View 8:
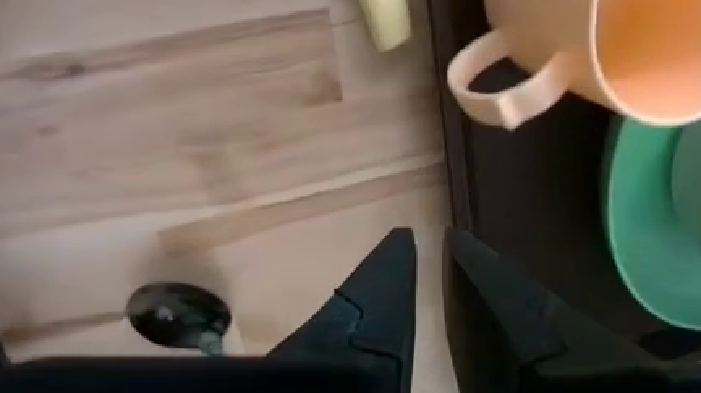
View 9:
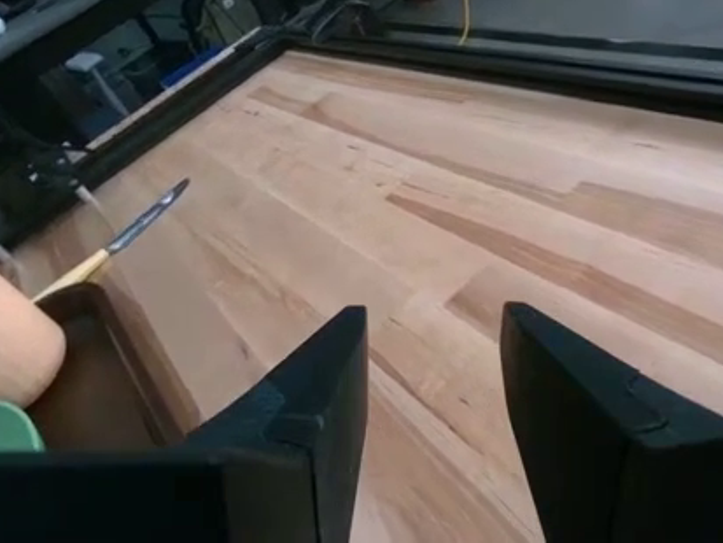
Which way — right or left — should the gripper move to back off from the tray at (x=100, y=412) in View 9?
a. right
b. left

a

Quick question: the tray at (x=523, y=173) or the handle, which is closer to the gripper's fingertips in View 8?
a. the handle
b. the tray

a

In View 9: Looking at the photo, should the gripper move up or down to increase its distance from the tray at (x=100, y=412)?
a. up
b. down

a

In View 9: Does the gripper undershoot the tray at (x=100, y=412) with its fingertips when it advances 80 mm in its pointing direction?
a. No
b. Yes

b

